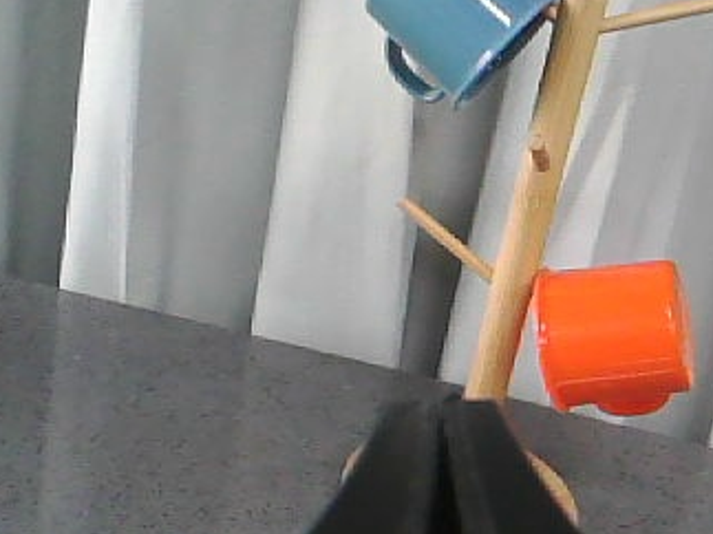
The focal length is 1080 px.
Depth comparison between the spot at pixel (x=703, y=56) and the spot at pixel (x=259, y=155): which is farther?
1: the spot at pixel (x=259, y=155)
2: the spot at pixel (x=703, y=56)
1
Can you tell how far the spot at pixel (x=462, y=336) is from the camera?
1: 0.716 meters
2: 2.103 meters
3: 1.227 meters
1
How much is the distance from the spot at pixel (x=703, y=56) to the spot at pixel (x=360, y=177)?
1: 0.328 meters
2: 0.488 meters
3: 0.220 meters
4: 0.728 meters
3
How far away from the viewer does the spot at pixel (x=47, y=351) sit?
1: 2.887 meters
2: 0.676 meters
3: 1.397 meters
2
